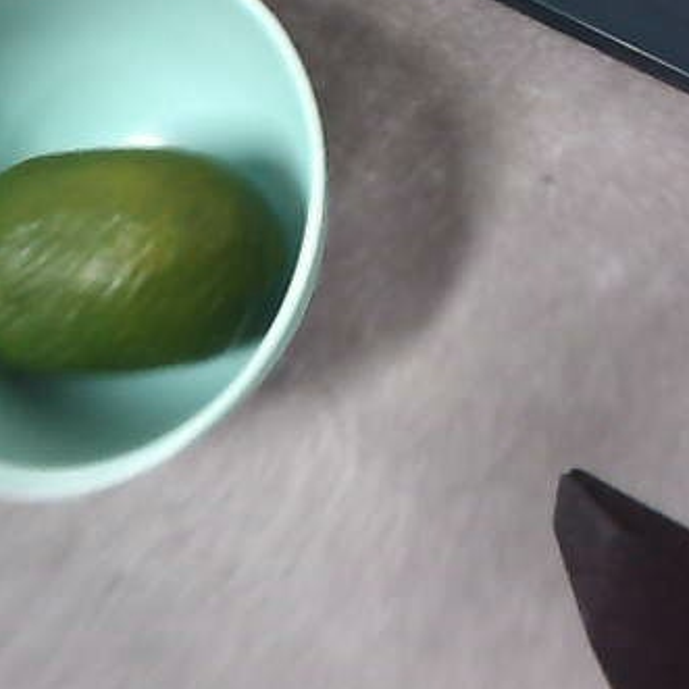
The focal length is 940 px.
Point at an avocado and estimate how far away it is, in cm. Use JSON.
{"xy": [117, 261], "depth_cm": 19.5}
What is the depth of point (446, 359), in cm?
21.9
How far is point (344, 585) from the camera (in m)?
0.217
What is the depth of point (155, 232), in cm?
19.5
